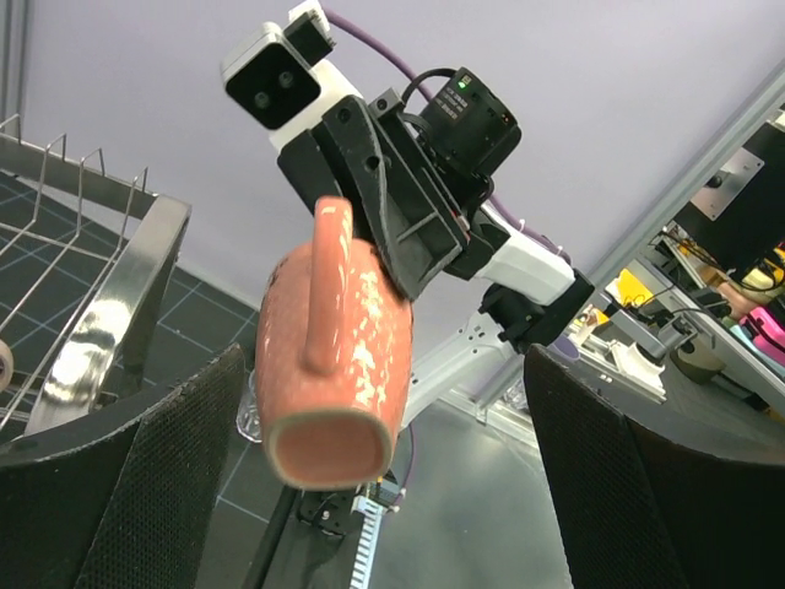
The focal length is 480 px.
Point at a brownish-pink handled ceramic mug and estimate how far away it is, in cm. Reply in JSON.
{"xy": [334, 340], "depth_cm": 15.6}
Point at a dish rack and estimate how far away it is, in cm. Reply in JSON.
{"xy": [107, 328], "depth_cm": 21.6}
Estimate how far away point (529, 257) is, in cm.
47.6
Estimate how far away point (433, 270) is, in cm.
23.2
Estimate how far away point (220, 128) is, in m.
0.797
